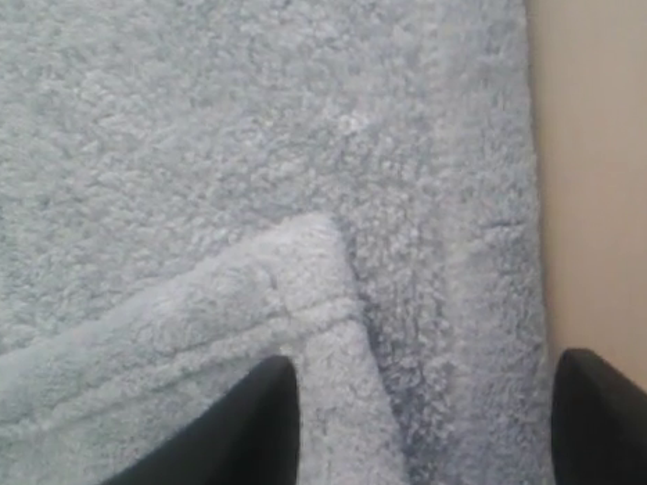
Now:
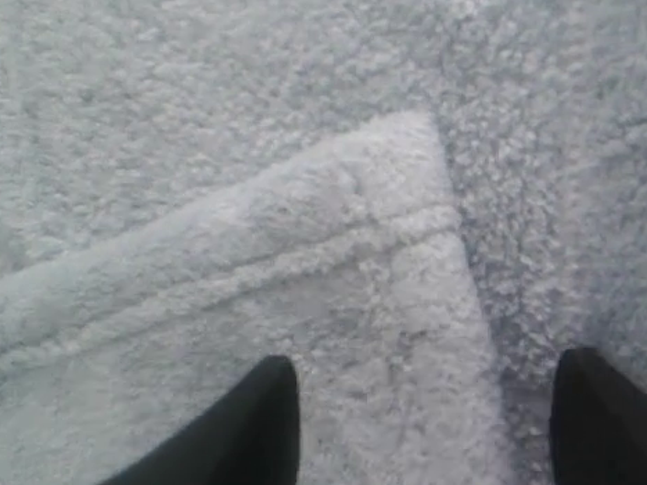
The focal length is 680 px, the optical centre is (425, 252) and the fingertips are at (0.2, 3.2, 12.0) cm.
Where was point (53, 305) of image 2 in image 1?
[27, 389]
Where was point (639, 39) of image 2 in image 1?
[486, 157]
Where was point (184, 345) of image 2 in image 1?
[140, 422]
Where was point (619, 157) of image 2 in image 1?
[482, 254]
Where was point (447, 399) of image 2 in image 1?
[356, 467]
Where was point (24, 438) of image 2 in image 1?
out of view
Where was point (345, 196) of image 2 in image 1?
[263, 290]
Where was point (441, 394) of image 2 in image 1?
[351, 463]
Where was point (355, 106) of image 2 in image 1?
[270, 206]
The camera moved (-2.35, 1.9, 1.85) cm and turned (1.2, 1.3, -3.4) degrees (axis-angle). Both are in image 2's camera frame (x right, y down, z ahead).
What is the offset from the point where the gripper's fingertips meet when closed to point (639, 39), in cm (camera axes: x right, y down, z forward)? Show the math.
Match in image 1: (486, 157)
Lens distortion: small
With the camera's turn undone = (486, 157) rotated by (-1.2, -1.3, 3.4) degrees = (475, 175)
Shift in x = 475 − 639 = -164 px
Pixels from centre = 475 − 425 = 50 px
Depth = (focal length × move right − pixels from centre × move ahead) / shift = (680 × (-2.35) − 50 × 1.85) / (-164) = (-1598 − 92.5) / (-164) = -1690.5 / (-164) = 10.3 cm
Right of the camera = (x − centre x) × depth / focal length = (639 − 425) × 10.3 / 680 = 3.2 cm
Down from the camera = (y − centre y) × depth / focal length = (39 − 252) × 10.3 / 680 = -3.2 cm
From the fingertips = (right, down, depth) − fingertips = (3.2, -3.2, 10.3) − (0.2, 3.2, 12.0) = (3.0, -6.4, -1.7) cm
Between the fingers? no
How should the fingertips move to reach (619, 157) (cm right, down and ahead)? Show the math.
Match in image 1: (482, 254)
Lens distortion: small
With the camera's turn undone = (482, 254) rotated by (-1.2, -1.3, 3.4) degrees = (466, 271)
Shift in x = 466 − 619 = -153 px
Pixels from centre = 466 − 425 = 41 px
Depth = (focal length × move right − pixels from centre × move ahead) / shift = (680 × (-2.35) − 41 × 1.85) / (-153) = (-1598 − 75.85) / (-153) = -1673.85 / (-153) = 10.9 cm
Right of the camera = (x − centre x) × depth / focal length = (619 − 425) × 10.9 / 680 = 3.1 cm
Down from the camera = (y − centre y) × depth / focal length = (157 − 252) × 10.9 / 680 = -1.5 cm
From the fingertips = (right, down, depth) − fingertips = (3.1, -1.5, 10.9) − (0.2, 3.2, 12.0) = (2.9, -4.7, -1.1) cm
Between the fingers? no
